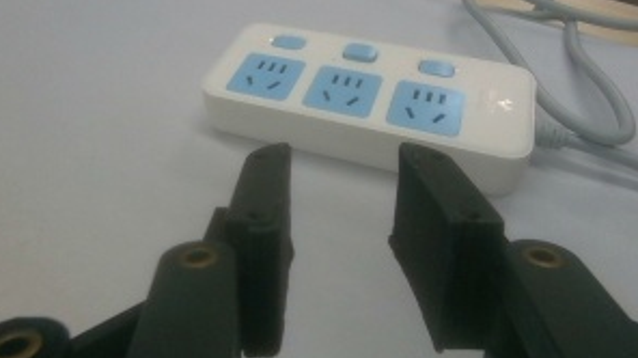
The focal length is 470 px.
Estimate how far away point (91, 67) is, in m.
0.309
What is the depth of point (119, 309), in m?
0.194
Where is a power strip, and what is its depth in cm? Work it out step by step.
Pixel: (333, 93)
Endpoints: (219, 63), (534, 137)
Apparent size = √((534 − 219)² + (137 − 63)²) = 324 px
Physical size ≈ 16.3 cm
Distance = focal length × physical size ÷ apparent size = 470 × 16.3 ÷ 324 = 23.6 cm
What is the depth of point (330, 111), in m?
0.229
